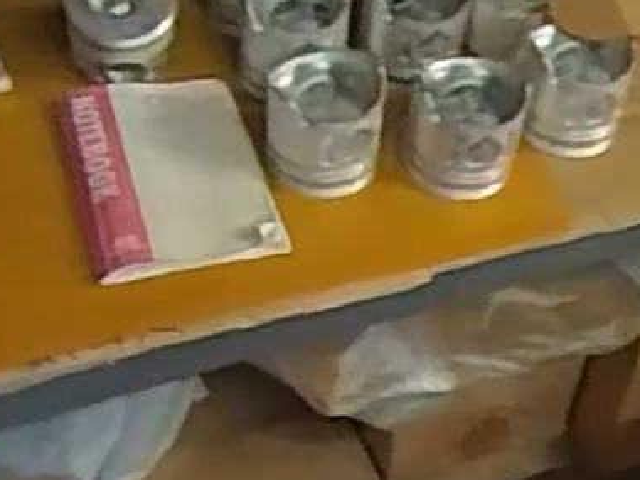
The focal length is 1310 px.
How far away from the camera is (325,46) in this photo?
1.072 meters

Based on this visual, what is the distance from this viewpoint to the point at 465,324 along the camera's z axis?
1242 millimetres

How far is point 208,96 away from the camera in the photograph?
111.1 cm

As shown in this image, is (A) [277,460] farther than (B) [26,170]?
Yes

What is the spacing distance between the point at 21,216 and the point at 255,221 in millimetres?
182

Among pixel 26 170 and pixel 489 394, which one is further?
pixel 489 394

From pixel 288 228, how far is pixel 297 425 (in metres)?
0.516

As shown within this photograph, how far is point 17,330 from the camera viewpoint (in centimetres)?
95.1

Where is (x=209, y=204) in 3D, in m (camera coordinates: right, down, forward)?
(-0.086, -0.028, 1.029)

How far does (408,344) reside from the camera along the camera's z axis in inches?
46.44

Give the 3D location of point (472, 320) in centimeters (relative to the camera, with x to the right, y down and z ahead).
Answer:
(14.6, 7.7, 125.0)

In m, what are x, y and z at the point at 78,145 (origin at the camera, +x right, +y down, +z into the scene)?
(-0.194, -0.076, 1.063)

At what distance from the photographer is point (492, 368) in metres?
1.246

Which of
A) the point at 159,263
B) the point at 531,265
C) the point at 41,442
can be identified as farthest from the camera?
the point at 41,442

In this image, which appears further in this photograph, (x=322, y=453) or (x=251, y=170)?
(x=322, y=453)

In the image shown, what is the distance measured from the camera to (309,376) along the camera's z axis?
1.156 metres

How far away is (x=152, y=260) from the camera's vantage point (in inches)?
38.92

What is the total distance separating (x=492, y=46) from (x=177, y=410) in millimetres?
526

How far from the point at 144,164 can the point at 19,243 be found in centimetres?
11.6

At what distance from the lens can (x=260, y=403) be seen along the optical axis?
5.139 ft

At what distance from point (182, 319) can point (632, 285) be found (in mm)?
501

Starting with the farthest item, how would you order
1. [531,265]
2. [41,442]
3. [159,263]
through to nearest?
[41,442] > [531,265] > [159,263]
